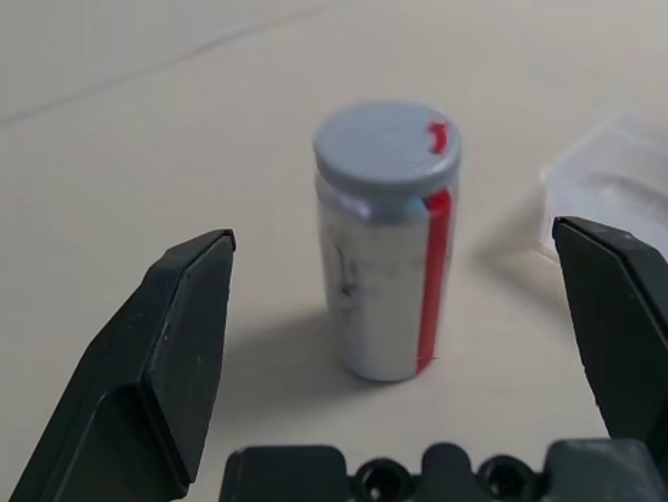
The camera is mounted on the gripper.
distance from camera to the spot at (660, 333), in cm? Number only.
8.1
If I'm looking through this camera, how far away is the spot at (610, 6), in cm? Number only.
53.5
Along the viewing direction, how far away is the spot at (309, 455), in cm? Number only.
6.4
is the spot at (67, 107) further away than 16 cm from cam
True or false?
True
